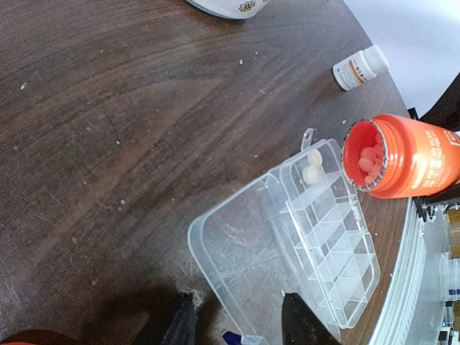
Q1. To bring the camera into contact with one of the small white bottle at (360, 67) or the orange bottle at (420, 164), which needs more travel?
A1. the small white bottle

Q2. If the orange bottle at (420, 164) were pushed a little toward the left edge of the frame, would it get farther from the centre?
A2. no

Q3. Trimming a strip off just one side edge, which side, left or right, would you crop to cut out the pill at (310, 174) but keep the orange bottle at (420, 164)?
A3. left

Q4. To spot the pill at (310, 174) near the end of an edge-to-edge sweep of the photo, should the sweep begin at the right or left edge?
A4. left

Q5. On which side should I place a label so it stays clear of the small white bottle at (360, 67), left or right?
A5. left

